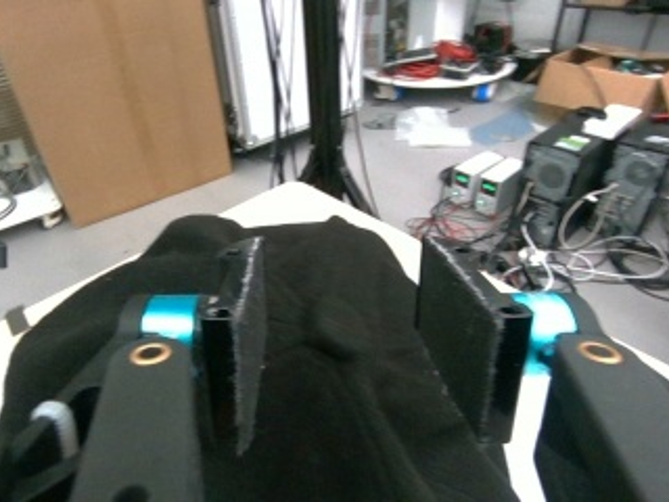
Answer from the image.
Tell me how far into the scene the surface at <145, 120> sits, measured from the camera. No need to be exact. 1.7 m
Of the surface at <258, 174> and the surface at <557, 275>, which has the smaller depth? the surface at <557, 275>
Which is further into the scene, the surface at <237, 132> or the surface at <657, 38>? the surface at <657, 38>
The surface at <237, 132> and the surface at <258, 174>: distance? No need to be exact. 0.2 m
